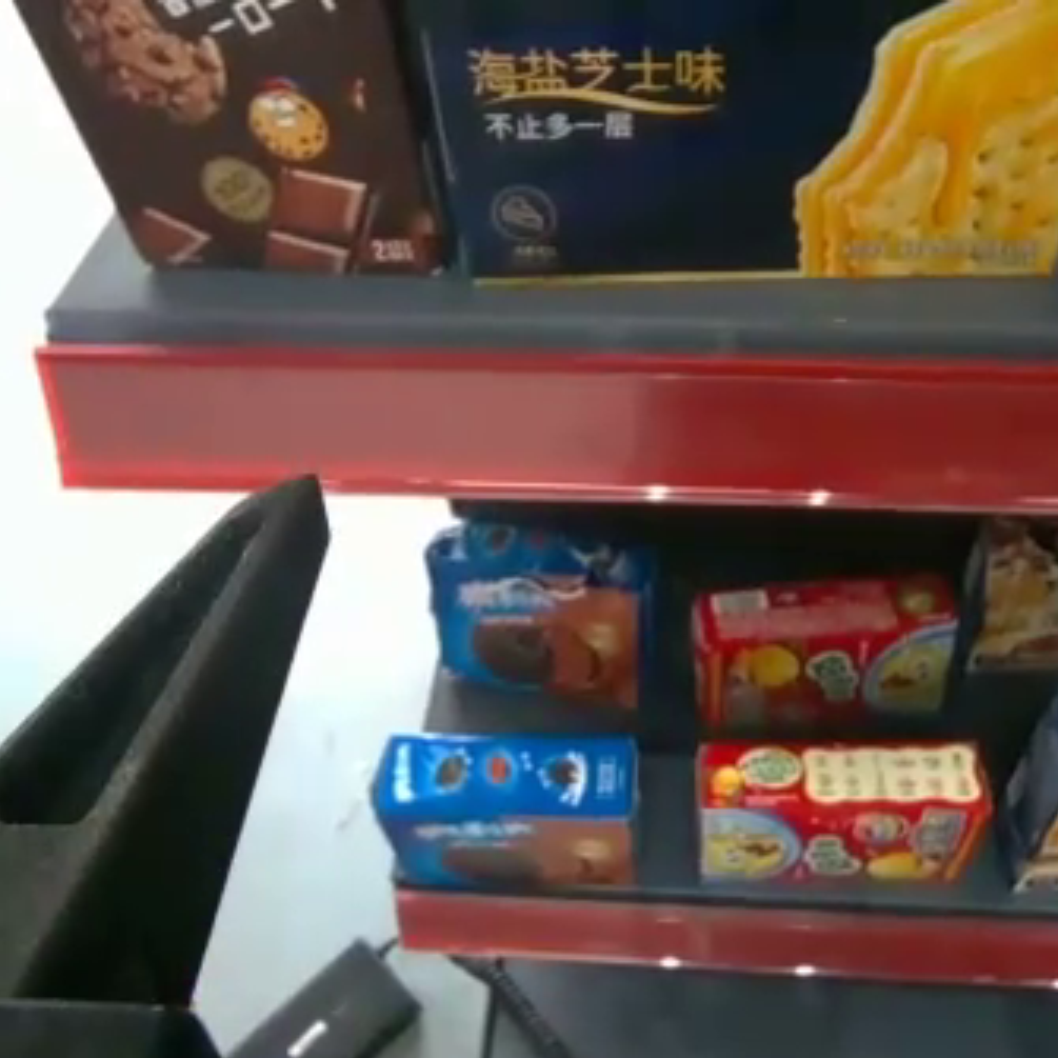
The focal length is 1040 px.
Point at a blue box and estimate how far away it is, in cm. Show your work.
Location: (506, 806)
Endpoints: (377, 813), (633, 813)
Size in the image = 633 - 377 = 256 px
Actual size ~ 12.1 cm
Distance = focal length * actual size / size in the image = 1040 * 12.1 / 256 = 49.2 cm
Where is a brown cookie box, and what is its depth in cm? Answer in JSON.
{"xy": [241, 96], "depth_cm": 22.5}
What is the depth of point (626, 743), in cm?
50.3
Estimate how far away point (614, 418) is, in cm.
24.6
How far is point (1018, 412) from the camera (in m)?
0.241
